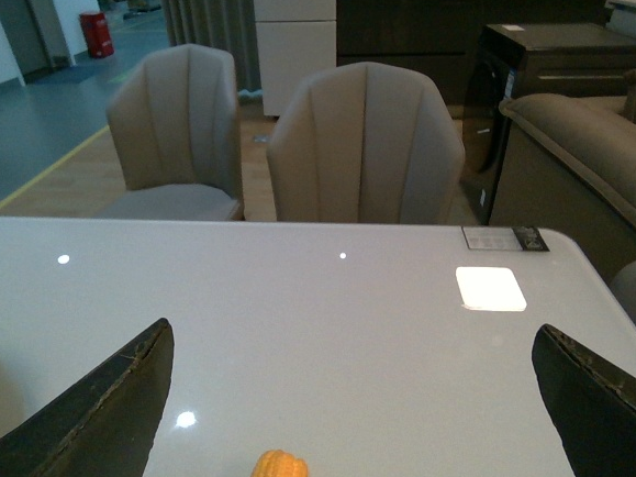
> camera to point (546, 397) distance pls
0.10 meters
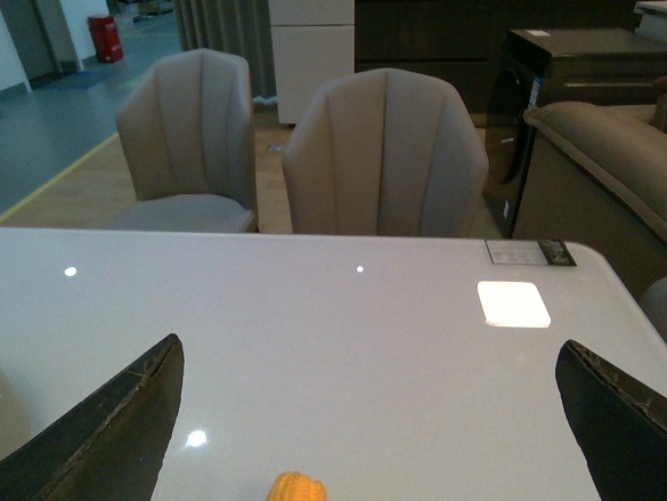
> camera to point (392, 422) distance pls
0.49 meters
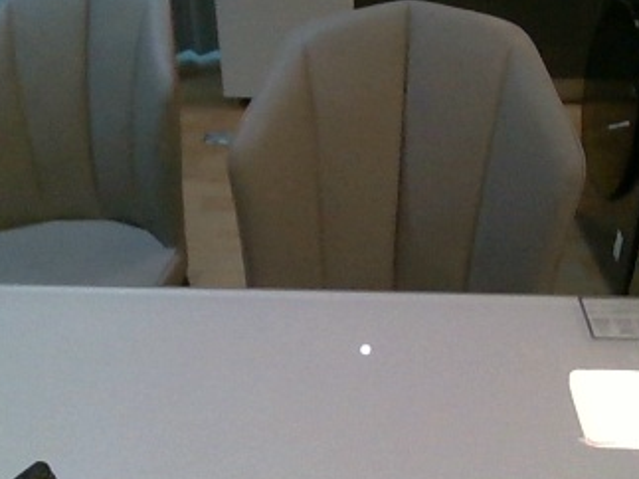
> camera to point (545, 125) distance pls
0.98 meters
